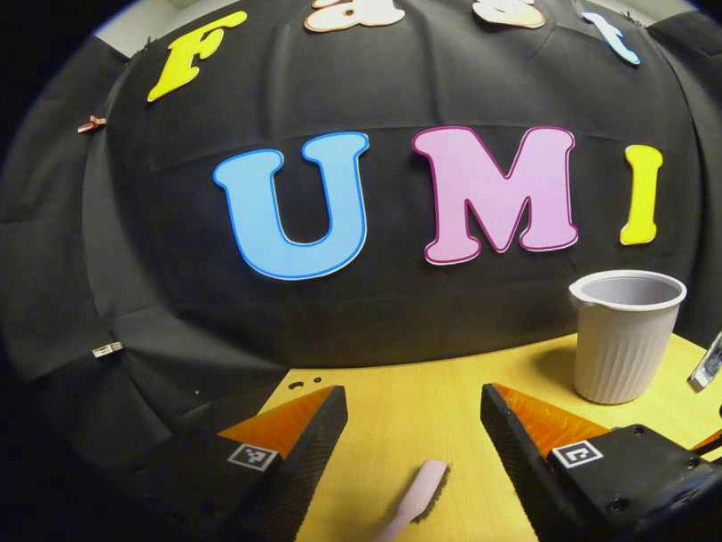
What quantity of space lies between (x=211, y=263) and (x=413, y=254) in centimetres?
42.8

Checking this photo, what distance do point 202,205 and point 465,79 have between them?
1.967ft

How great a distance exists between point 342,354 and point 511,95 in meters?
0.73

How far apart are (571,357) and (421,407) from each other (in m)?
0.38

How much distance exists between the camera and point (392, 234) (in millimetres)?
520

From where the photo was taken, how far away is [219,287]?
57.8cm

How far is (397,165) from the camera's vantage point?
0.47 meters

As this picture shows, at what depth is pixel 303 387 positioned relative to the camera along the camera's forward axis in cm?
60.8

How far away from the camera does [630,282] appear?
38.0 cm

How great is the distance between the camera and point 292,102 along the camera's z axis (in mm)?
445

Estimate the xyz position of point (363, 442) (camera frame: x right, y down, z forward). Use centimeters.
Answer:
(-0.9, 33.9, 41.2)

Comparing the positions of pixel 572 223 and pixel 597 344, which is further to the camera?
pixel 572 223

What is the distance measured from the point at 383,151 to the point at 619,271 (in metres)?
0.55

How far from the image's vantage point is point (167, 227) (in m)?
0.54

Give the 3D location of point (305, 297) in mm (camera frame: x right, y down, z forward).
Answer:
(-117, 62, 581)

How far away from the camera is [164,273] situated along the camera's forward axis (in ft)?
1.89

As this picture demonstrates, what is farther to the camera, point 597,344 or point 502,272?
point 502,272

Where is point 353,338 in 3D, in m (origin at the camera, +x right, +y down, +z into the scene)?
(-0.019, 0.171, 0.614)

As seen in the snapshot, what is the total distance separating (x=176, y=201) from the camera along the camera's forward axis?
1.722 feet

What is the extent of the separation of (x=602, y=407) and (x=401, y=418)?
386 mm
